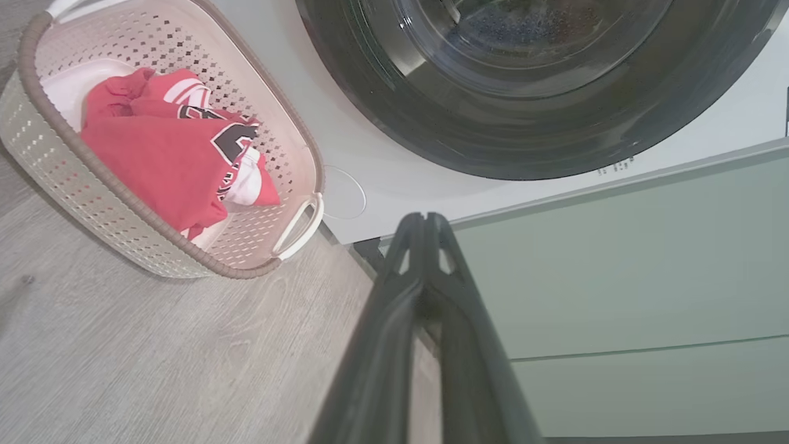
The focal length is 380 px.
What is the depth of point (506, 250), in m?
0.669
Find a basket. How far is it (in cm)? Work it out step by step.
Location: (156, 27)
Edges: (72, 215), (254, 57)
Apparent size = sqrt((254 - 72)^2 + (215 - 57)^2) = 241 px
True size ≈ 26.1 cm
Distance = focal length * true size / apparent size = 380 * 26.1 / 241 = 41.2 cm
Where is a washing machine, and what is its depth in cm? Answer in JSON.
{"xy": [524, 56], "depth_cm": 46.8}
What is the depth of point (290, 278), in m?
0.643
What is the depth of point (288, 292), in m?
0.632
